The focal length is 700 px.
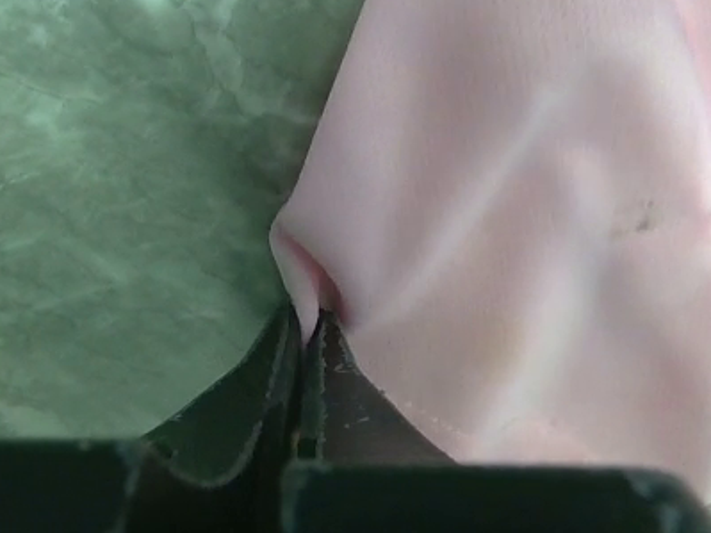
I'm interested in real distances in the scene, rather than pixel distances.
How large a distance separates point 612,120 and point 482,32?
0.032 m

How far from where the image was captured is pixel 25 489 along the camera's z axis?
33 millimetres

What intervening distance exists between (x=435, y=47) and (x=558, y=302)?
0.065m

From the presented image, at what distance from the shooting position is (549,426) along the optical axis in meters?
0.178

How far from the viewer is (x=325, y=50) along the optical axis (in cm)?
12.2

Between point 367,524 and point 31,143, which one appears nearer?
point 367,524

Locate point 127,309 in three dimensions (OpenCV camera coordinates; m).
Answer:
(-0.047, 0.009, 0.144)

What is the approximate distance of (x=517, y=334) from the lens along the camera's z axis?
0.157 meters

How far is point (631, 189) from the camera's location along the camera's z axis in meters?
0.144

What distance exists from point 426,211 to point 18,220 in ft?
0.257

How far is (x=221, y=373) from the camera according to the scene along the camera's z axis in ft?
0.516

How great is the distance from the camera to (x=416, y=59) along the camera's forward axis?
124mm

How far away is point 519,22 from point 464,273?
0.053 metres

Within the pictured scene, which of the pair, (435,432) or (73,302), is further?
(435,432)

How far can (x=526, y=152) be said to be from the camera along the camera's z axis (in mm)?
135

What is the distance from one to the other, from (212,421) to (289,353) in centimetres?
3.0

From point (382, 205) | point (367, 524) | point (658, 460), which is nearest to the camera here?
point (367, 524)

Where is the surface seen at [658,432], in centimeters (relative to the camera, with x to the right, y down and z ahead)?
(7.7, 4.2, 17.9)

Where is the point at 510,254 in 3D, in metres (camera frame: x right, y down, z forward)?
(0.032, -0.003, 0.147)

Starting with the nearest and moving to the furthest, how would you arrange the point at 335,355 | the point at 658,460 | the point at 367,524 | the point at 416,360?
the point at 367,524 < the point at 335,355 < the point at 416,360 < the point at 658,460

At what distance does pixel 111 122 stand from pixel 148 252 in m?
0.028

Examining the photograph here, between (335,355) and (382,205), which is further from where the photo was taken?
(382,205)

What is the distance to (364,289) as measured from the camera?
0.473ft
